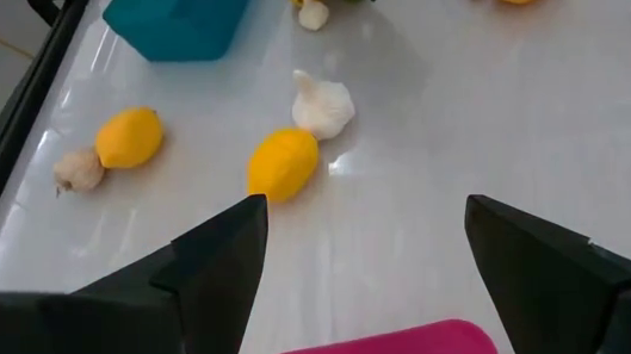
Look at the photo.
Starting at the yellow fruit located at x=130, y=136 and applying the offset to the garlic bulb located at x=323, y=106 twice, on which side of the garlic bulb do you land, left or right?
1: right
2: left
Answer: 1
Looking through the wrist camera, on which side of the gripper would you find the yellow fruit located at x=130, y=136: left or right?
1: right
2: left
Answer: 2
